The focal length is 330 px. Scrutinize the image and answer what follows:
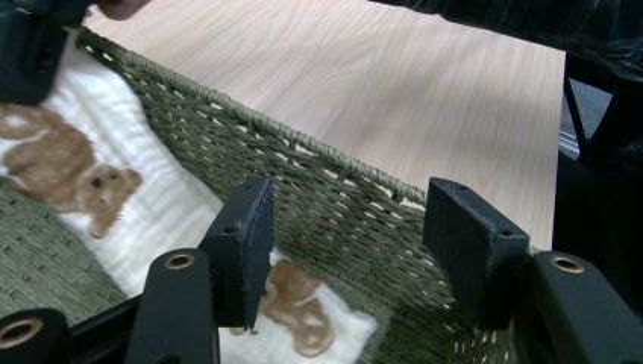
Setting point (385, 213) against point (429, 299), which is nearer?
point (385, 213)

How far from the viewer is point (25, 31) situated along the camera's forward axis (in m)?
0.132

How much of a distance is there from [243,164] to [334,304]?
10.2 centimetres

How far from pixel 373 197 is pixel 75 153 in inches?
5.97

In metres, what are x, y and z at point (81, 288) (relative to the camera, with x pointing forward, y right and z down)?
(0.214, -0.158, 0.070)

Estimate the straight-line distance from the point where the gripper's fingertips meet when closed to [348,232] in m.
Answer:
0.075

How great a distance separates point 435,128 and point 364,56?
129 mm

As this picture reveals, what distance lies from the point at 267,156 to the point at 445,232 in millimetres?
106

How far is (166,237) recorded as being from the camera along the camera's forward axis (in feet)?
0.629

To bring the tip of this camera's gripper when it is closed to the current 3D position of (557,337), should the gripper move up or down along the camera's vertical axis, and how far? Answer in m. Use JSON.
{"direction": "down", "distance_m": 0.018}

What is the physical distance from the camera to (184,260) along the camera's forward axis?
0.069 m

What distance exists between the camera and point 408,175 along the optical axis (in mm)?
308

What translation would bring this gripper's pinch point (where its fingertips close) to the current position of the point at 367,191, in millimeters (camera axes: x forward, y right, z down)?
(41, 12, -3)

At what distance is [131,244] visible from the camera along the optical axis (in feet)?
0.603

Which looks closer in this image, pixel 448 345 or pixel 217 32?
pixel 448 345

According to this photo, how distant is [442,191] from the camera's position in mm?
94

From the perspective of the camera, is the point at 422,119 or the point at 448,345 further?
the point at 422,119

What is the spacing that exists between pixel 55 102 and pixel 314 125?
209mm

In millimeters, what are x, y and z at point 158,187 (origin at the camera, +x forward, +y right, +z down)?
(192, -96, 3)

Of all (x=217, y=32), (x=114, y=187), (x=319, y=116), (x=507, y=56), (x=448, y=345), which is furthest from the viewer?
(x=507, y=56)

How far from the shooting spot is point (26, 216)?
9.24 inches

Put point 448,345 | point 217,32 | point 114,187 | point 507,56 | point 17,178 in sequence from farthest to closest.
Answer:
point 507,56 → point 217,32 → point 448,345 → point 114,187 → point 17,178

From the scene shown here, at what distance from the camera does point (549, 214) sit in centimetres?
30.4

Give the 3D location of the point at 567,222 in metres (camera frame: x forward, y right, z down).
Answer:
(0.382, 0.288, 0.047)

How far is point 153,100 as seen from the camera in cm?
18.5

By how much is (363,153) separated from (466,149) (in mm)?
111

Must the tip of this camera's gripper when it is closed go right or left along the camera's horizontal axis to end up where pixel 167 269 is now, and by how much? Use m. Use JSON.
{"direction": "left", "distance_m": 0.040}
